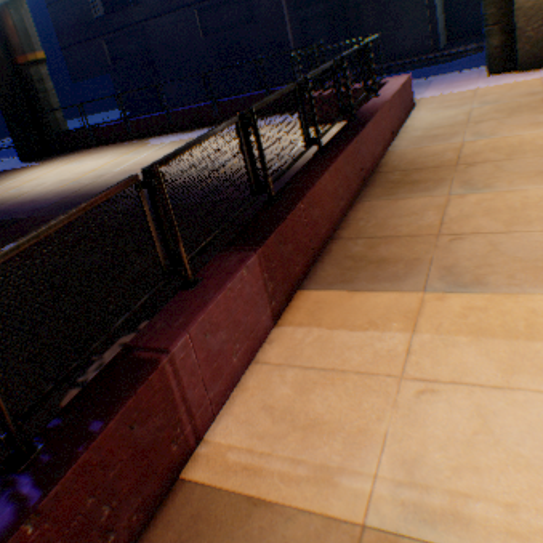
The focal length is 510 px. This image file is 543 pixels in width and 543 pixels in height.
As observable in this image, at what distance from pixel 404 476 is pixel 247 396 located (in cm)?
159

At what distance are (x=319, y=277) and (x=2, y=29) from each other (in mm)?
22895

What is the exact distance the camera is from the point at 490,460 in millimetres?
3953

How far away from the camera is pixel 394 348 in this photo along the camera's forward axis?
526cm

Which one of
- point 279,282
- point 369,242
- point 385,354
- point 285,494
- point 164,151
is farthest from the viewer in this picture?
point 164,151

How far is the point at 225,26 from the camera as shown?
29.3 meters

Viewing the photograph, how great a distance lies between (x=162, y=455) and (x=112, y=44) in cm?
3441

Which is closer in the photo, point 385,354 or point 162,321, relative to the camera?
point 162,321

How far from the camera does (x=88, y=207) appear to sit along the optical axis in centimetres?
408

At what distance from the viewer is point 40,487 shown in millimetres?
3057

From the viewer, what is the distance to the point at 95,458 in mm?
3390

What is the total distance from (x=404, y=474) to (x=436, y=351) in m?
1.46

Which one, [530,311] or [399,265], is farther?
[399,265]

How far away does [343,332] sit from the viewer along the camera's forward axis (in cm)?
565

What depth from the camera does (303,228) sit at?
22.7ft

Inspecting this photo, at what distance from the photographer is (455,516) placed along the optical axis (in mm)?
3618

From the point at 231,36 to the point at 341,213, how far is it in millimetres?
24753

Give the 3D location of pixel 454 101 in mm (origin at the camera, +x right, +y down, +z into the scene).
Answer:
(4839, -4649, 14376)

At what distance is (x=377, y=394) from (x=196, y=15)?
1191 inches

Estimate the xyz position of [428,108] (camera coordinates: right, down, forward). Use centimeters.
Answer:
(418, -450, 1438)

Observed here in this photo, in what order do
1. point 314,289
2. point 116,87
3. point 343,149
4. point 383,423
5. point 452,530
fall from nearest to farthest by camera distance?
point 452,530, point 383,423, point 314,289, point 343,149, point 116,87

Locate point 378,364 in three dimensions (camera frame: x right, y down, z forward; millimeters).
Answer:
(958, 839, 5082)

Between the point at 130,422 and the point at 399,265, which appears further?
the point at 399,265
